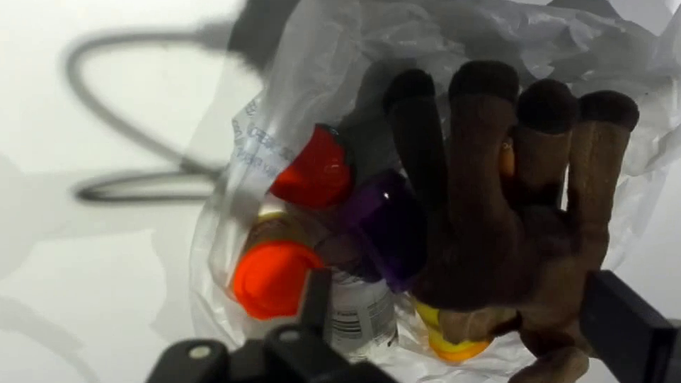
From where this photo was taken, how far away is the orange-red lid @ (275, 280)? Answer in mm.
Approximately 283 mm
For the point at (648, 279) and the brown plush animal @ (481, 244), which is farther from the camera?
The point at (648, 279)
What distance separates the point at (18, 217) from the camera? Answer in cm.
Approximately 30.4 cm
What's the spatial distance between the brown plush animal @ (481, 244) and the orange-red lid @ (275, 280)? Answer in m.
Approximately 0.116 m
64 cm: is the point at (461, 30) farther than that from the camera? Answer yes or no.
No
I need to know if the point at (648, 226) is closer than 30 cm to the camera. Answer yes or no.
No
